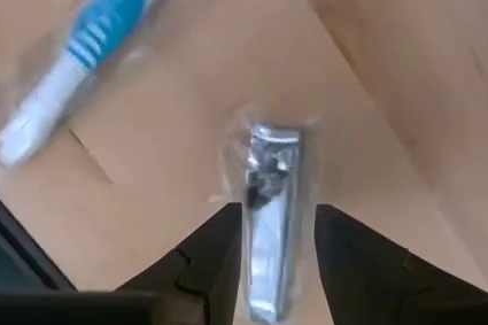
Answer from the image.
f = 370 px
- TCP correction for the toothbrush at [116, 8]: left: 4.6 centimeters / up: 5.7 centimeters
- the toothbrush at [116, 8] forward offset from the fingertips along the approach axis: 1.1 centimeters
